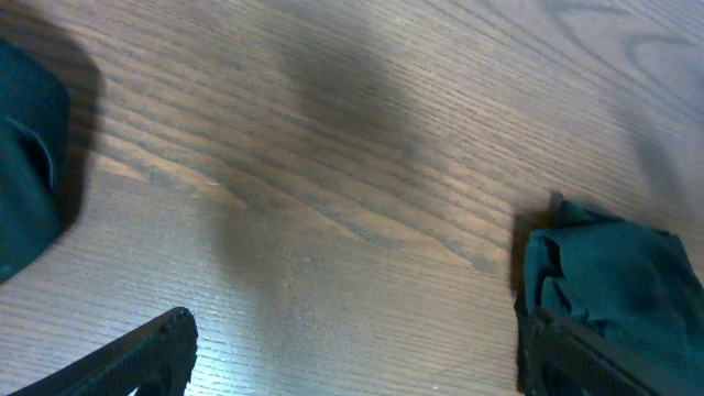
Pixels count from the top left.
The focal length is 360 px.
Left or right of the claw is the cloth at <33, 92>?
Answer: Left
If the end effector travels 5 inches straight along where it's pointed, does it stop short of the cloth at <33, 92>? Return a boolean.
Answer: False
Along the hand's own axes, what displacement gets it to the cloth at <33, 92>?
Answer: 5.7 inches left / 1.8 inches up / 3.7 inches forward
